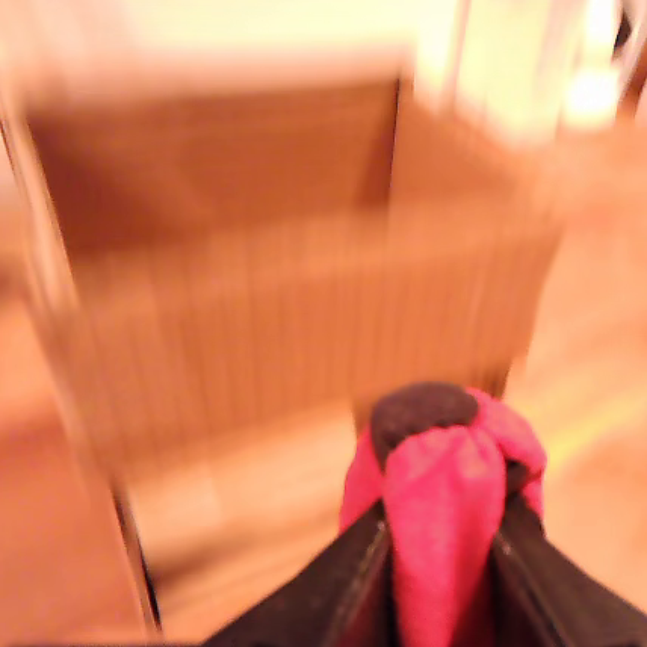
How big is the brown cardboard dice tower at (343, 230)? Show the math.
Actual size ≈ 14.3 cm
Edge pixels: (37, 289), (527, 196)
Size in the image = √((527 - 37)² + (289 - 196)²) = 499 px
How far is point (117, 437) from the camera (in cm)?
18.8
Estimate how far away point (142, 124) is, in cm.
23.8
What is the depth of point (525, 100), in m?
0.594
